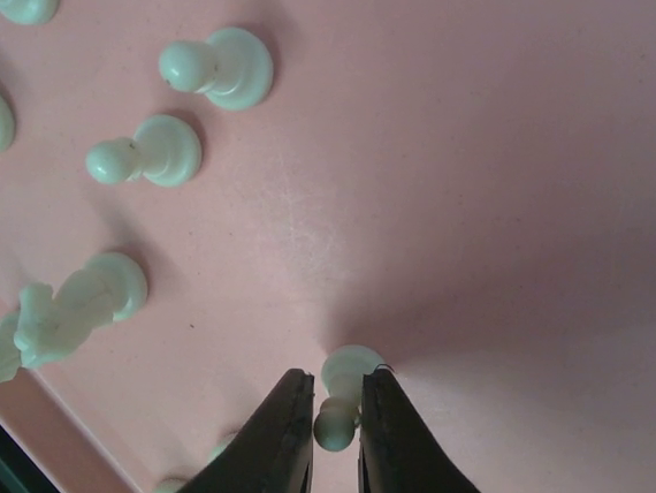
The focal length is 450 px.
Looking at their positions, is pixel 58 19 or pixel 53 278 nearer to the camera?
pixel 58 19

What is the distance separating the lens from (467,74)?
0.080m

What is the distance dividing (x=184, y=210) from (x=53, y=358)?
0.137ft

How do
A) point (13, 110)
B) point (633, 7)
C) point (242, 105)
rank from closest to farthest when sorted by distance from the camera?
point (633, 7) → point (242, 105) → point (13, 110)

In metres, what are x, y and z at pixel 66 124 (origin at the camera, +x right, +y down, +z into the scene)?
(-0.064, -0.030, 0.110)

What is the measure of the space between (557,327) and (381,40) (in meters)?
0.066

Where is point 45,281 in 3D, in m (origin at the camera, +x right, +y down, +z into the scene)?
(-0.080, 0.010, 0.128)

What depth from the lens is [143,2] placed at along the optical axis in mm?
94

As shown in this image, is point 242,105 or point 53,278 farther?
point 53,278

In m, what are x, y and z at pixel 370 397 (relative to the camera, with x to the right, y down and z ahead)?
(0.007, 0.027, 0.080)

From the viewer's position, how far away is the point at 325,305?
0.104 meters

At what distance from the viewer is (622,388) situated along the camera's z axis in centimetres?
8.9

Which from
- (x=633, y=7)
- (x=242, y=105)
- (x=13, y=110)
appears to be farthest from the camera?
(x=13, y=110)

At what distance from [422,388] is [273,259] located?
1.77 inches

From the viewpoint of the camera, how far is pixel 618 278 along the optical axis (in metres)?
0.083

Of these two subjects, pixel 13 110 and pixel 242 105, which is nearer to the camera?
pixel 242 105

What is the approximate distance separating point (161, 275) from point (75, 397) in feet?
0.191

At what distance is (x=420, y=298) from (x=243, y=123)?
0.053 meters

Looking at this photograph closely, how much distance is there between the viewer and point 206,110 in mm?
98

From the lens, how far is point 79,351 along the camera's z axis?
0.436 ft

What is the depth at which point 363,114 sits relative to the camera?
0.289 ft

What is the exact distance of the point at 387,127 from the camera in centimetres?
8.7
